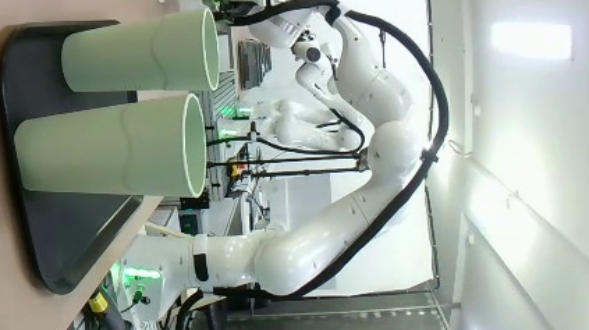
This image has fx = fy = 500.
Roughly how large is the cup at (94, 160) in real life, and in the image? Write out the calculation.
True size ≈ 16.6 cm
Endpoints: (20, 172), (204, 143)
Size in the image = sqrt((204 - 20)^2 + (172 - 143)^2) = 186 px
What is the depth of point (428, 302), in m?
4.72
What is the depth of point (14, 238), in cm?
41.3
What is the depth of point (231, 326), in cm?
491.0
